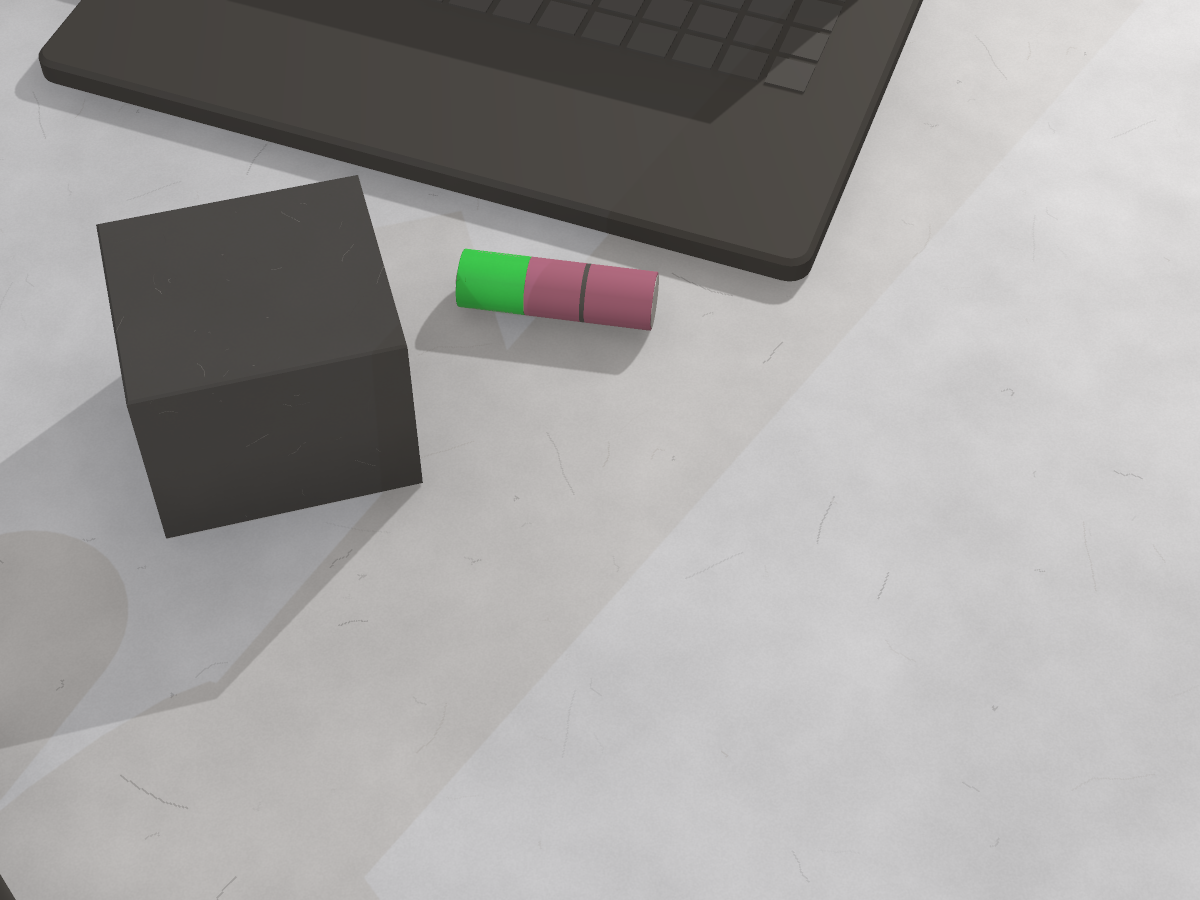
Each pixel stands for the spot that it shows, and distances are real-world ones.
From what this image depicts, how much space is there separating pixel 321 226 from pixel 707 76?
20.0cm

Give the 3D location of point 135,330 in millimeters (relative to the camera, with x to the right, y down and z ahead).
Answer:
(-143, -37, 606)

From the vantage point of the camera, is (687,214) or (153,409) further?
(687,214)

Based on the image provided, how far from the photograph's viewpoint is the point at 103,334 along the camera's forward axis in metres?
0.70

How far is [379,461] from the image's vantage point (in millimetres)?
643

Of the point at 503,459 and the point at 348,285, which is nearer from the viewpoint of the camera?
the point at 348,285

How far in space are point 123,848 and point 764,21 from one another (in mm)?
410

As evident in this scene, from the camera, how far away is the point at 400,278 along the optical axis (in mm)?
717

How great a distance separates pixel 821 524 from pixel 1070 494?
85 mm

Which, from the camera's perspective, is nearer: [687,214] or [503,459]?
[503,459]

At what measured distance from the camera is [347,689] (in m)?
0.61

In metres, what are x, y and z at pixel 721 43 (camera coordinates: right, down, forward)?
(0.048, -0.160, 0.776)

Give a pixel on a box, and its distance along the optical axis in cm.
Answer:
[261, 355], 60.0 cm

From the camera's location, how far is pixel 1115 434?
67.3 cm

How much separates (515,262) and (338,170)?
0.10 metres

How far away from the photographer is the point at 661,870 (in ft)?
1.88

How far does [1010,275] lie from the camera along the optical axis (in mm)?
718

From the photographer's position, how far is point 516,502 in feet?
2.15
